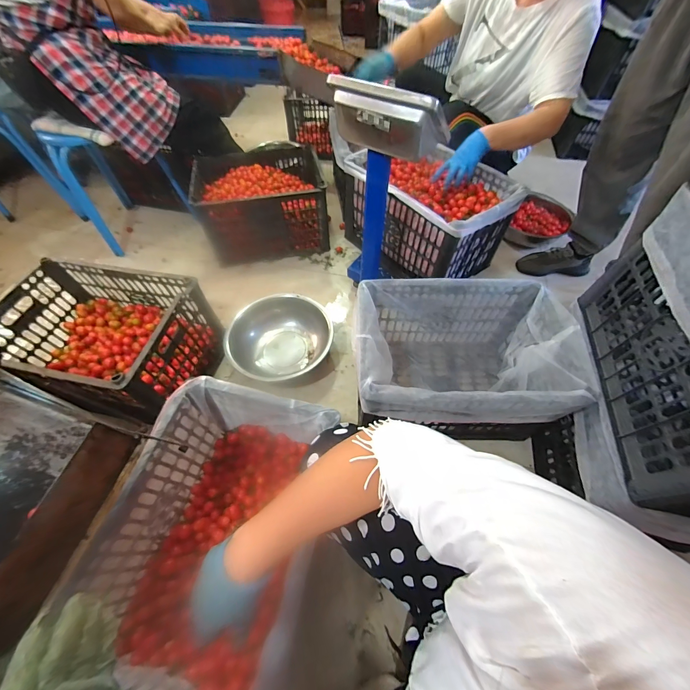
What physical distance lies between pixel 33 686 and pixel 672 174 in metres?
1.337

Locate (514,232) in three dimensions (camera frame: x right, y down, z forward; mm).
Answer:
(730, -485, 1265)

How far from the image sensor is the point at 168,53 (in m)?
1.083

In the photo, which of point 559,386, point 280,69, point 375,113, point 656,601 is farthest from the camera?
point 280,69

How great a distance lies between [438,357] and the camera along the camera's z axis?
3.143 ft

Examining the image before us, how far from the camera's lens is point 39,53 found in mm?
833

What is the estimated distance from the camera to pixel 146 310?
91.7cm

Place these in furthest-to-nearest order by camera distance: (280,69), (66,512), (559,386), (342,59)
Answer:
(342,59)
(280,69)
(559,386)
(66,512)

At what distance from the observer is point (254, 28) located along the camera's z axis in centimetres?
127.1

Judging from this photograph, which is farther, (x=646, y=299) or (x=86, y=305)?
(x=86, y=305)

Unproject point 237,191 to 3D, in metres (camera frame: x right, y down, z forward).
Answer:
(-0.395, -0.563, 1.076)

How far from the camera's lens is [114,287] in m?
0.893

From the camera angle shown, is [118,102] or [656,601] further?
[118,102]

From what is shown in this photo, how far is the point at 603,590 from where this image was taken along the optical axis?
14.3cm

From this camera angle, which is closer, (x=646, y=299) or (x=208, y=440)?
(x=646, y=299)

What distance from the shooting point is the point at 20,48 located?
829 mm

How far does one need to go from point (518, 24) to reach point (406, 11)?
0.768 meters

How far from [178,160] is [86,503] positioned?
1.374 m

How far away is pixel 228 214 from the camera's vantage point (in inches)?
41.47

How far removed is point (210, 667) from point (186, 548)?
0.646ft

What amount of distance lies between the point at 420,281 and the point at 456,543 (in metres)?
0.650

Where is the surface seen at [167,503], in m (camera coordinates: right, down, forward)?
(-0.367, 0.327, 0.606)

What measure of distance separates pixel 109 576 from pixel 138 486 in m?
0.140
